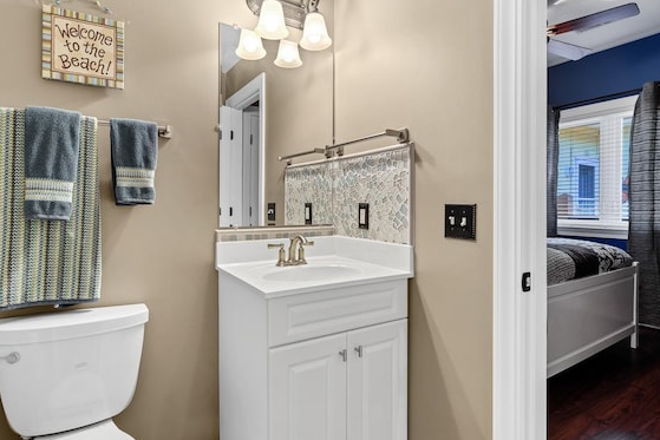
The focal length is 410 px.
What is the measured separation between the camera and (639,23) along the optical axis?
133 inches

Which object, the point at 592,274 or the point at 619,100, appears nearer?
the point at 592,274

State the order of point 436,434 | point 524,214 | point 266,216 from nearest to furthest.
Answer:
1. point 524,214
2. point 436,434
3. point 266,216

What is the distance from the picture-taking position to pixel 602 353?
9.76ft

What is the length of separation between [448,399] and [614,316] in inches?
78.6

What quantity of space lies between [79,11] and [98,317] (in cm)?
116

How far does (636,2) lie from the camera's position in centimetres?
304

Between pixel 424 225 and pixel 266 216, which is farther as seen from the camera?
pixel 266 216

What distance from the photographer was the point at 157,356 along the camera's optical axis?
1674 millimetres

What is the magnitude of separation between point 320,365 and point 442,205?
703 mm

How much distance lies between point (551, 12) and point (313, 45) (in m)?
2.25

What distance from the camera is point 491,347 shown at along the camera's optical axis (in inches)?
51.2

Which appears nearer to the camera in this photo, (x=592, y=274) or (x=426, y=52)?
(x=426, y=52)

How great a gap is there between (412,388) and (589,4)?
3.03 meters

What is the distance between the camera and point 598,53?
12.9 feet

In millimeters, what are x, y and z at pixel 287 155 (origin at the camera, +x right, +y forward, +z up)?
(-213, 2010, 322)

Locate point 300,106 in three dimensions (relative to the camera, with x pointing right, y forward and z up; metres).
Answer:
(-0.15, 2.03, 0.57)

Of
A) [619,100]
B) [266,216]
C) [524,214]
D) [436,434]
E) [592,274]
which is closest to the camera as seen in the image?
[524,214]

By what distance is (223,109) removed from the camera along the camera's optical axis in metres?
1.79

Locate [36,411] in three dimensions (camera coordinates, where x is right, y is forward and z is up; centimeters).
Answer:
(-97, 129, -63)

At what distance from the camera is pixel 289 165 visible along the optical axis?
202 centimetres

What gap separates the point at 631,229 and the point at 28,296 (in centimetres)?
427

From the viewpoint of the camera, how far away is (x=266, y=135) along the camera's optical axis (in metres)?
1.94
